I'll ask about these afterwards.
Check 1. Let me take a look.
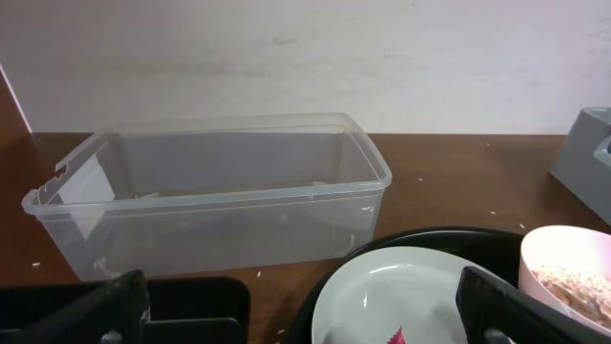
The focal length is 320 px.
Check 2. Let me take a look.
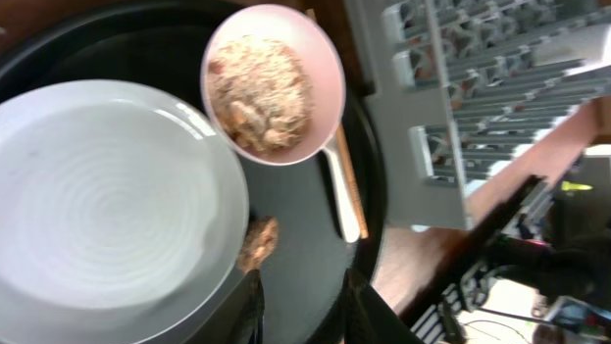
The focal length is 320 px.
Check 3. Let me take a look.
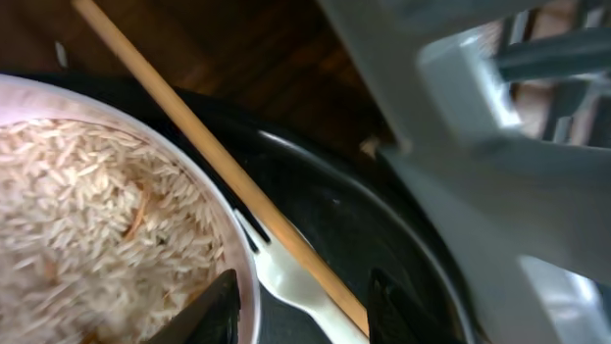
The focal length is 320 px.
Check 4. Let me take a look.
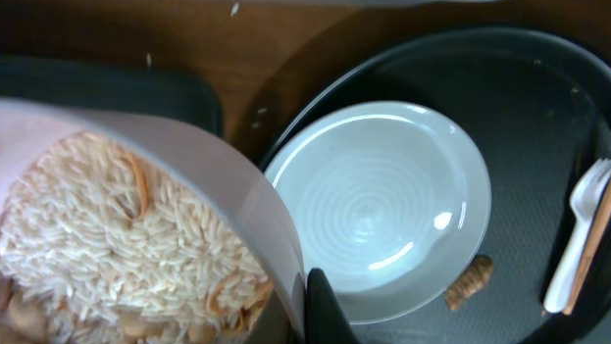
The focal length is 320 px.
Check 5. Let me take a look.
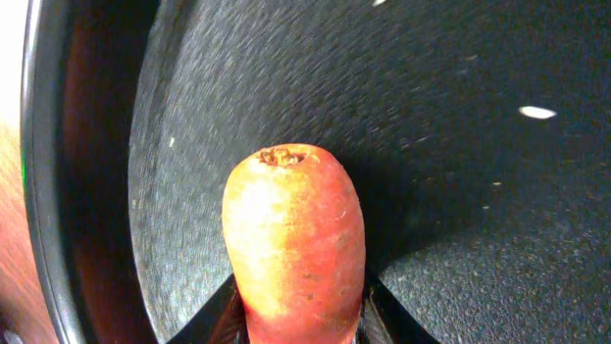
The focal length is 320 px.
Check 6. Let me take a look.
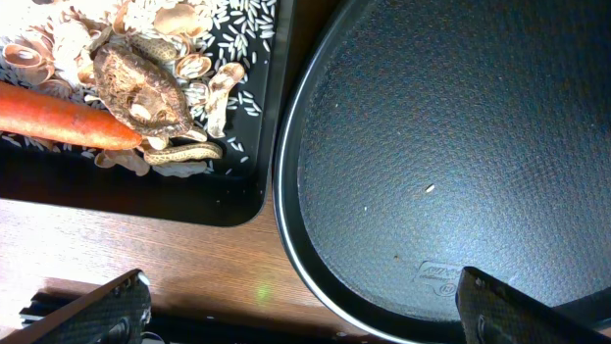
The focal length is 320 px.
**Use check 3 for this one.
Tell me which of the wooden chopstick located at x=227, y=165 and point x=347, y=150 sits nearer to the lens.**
wooden chopstick located at x=227, y=165

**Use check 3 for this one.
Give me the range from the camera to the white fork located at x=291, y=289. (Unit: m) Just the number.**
0.141

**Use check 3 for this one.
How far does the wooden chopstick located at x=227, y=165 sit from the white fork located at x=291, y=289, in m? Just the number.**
0.065

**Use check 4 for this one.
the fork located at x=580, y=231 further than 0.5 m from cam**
No.

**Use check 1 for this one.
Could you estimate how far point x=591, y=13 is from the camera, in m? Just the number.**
0.511

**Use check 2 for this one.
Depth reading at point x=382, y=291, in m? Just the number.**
0.399

